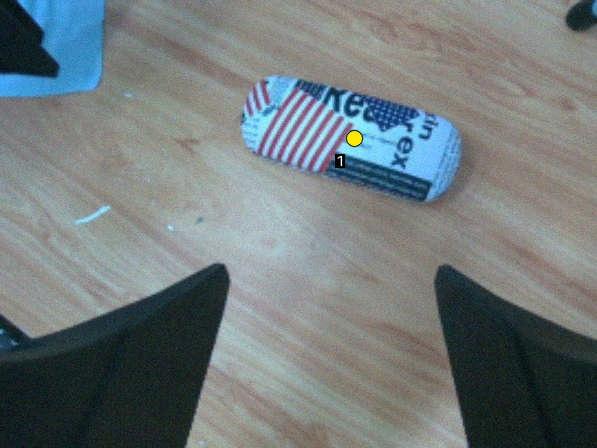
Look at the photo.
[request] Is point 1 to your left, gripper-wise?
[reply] nope
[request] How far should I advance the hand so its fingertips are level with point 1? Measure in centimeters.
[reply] 14
